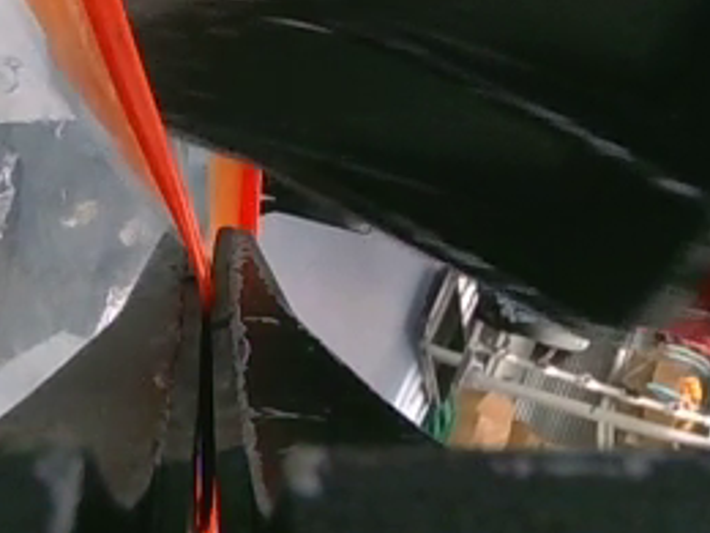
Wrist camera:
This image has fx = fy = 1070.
Input: Please tell me the depth of the point at (x=359, y=271) as seen from the camera. Give it in meters.
Output: 0.786
Input: Range to the point at (x=468, y=476) (meters)?
Output: 0.036
Input: Which is the more distant of the point at (x=370, y=334) and the point at (x=389, y=411)?
Output: point at (x=370, y=334)
Input: The point at (x=558, y=61) — depth (meters)?
Output: 0.128
